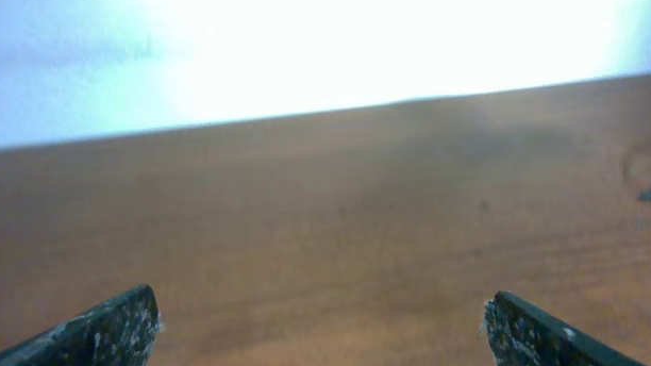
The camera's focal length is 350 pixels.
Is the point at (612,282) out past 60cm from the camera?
no
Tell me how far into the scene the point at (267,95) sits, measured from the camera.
59.2cm.
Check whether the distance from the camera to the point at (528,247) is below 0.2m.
no
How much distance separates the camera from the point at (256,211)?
Its depth is about 36.9cm.
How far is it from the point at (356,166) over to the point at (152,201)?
Around 24.4cm, point to point.
